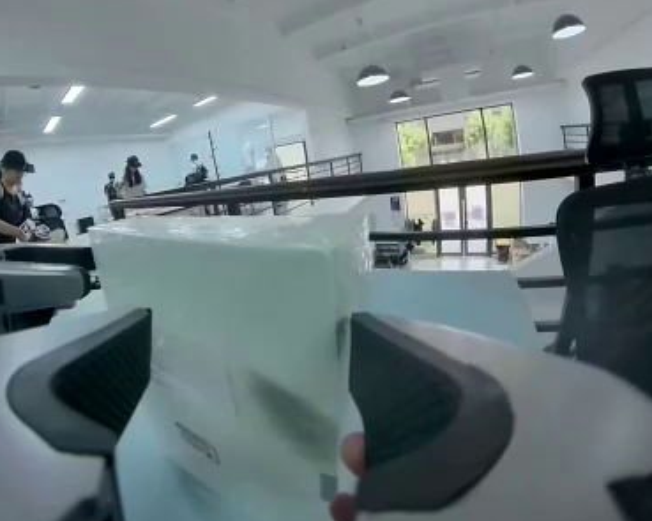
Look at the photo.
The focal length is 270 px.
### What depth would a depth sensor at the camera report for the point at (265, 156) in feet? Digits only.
18.2

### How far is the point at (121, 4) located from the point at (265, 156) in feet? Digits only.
14.1

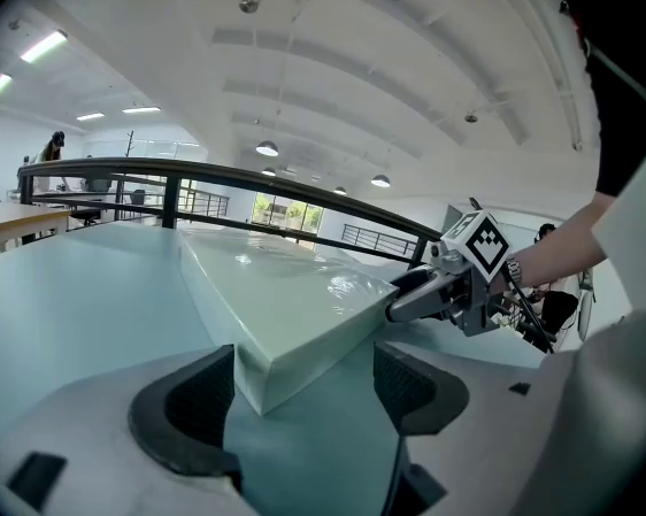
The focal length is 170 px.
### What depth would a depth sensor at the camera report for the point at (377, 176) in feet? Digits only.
15.0

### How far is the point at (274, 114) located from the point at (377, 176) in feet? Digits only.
11.2

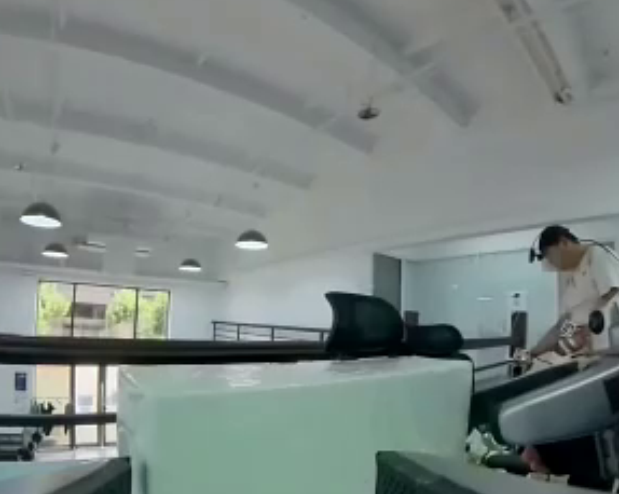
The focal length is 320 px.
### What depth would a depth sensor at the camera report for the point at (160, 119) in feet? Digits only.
14.0

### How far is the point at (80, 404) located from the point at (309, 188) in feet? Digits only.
25.7

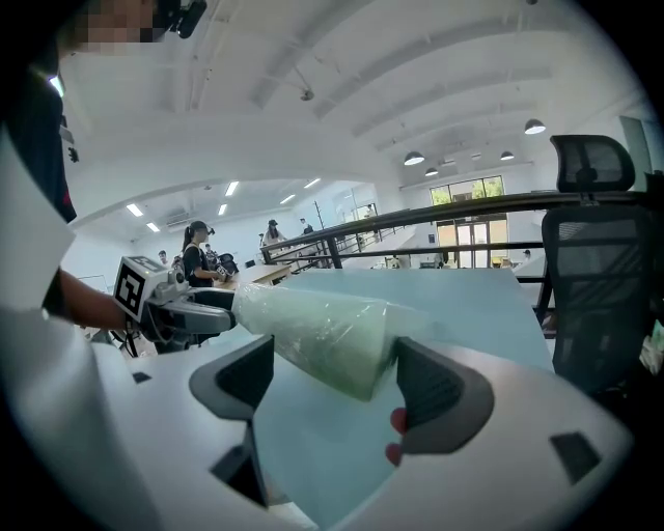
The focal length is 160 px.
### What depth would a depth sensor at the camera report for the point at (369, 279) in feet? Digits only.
2.5

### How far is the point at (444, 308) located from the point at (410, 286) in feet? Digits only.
0.6

